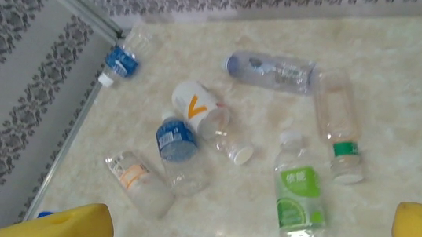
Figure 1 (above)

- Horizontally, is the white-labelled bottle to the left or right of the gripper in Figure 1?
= right
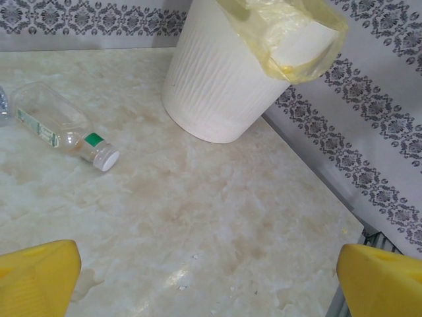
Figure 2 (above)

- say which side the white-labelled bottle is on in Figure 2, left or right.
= left
